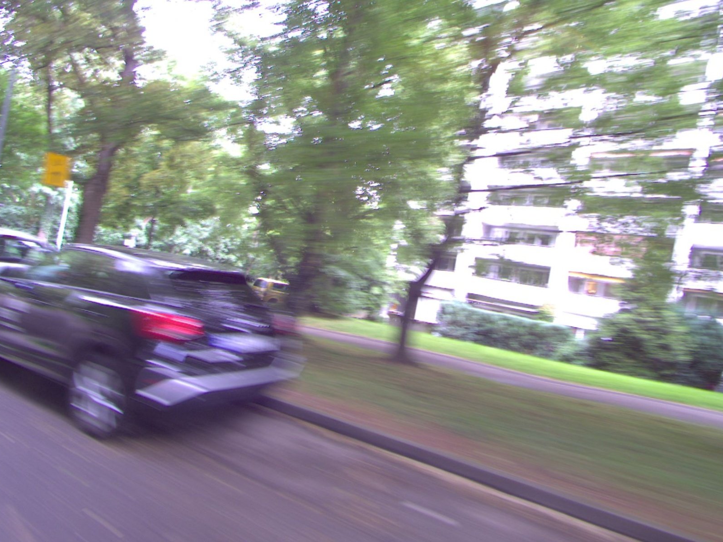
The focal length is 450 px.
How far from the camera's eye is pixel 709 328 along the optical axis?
58.2 feet

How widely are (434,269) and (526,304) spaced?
2291cm

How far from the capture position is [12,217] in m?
40.7

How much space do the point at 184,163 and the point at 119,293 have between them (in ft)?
63.5

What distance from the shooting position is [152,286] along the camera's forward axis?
12.5ft

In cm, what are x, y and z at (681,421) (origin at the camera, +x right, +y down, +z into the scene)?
(571, 258, 757)

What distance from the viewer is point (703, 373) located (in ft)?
56.3

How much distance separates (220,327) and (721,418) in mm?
9862

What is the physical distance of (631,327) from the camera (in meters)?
17.1

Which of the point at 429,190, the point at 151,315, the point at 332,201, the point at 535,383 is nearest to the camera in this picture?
the point at 151,315

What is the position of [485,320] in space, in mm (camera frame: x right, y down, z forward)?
(6496, 2492, 22904)

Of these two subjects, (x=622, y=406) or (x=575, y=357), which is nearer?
(x=622, y=406)

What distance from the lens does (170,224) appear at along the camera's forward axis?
2724cm

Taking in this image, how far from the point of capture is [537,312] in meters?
27.7

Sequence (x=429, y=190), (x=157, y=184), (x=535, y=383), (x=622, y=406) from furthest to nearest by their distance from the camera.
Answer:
1. (x=157, y=184)
2. (x=535, y=383)
3. (x=622, y=406)
4. (x=429, y=190)

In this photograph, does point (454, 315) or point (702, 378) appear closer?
point (702, 378)

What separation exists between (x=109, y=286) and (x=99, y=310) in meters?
0.27

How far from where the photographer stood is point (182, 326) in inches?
149

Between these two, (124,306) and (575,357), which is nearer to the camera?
(124,306)

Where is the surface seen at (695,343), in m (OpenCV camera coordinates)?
(13.66, 2.85, 17.45)

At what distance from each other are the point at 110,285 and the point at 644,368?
64.2 ft

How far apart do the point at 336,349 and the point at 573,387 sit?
226 inches

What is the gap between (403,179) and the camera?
795cm
